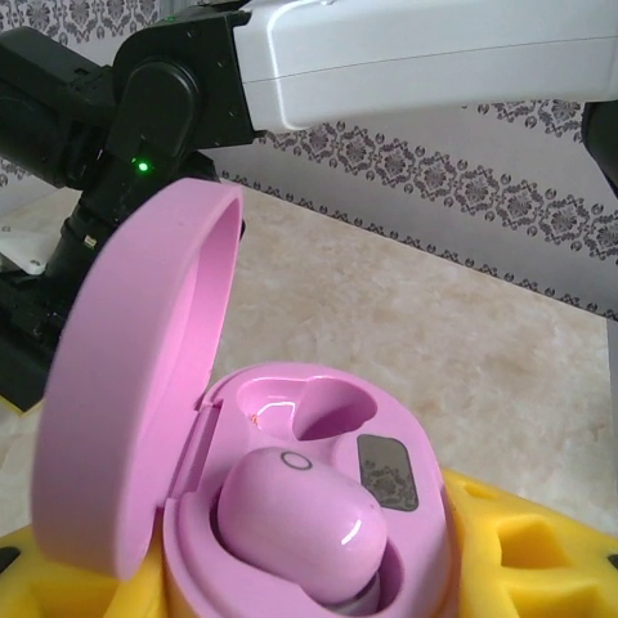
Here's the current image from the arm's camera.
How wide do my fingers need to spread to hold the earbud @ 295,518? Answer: 1.4 cm.
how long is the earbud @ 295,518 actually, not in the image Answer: 2.1 cm.
